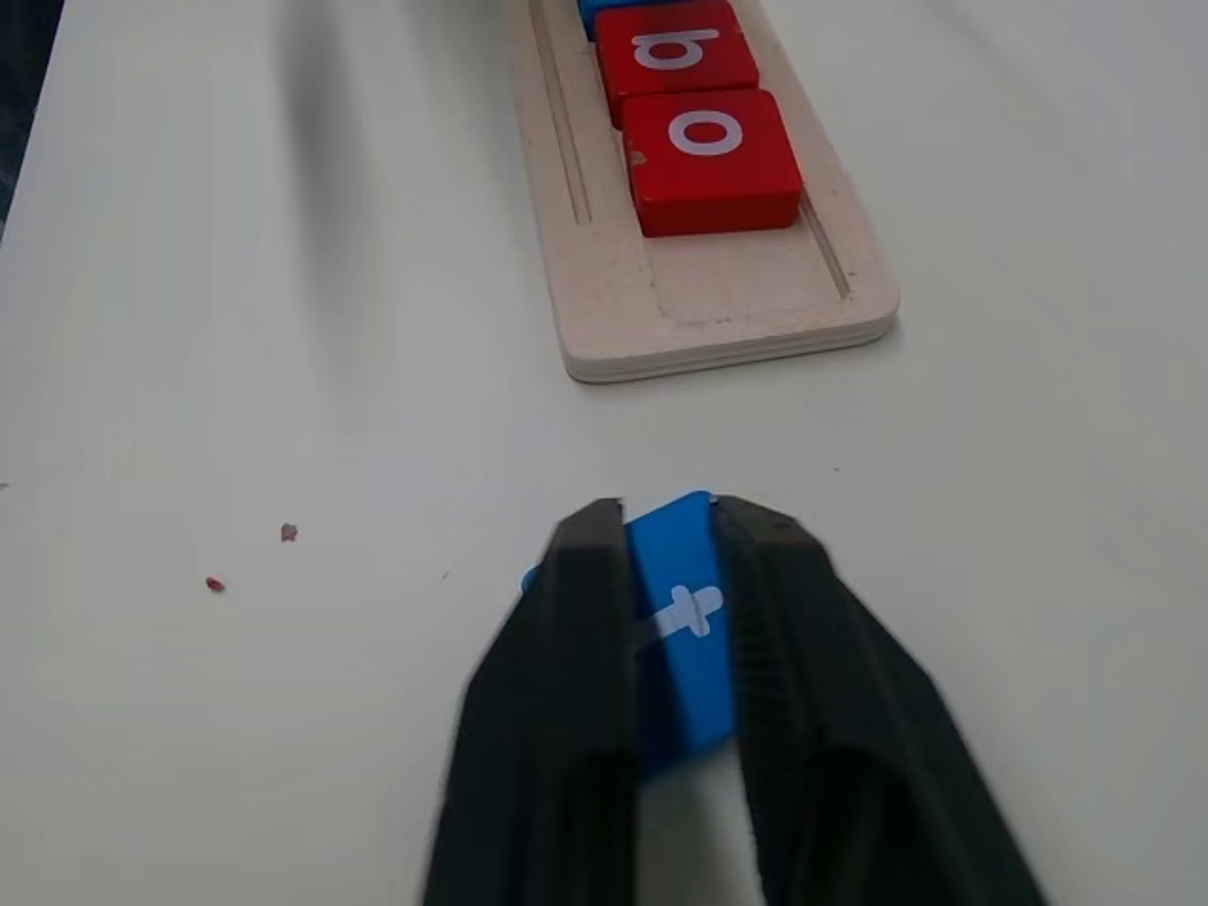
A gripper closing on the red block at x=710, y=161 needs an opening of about 3.2 cm.
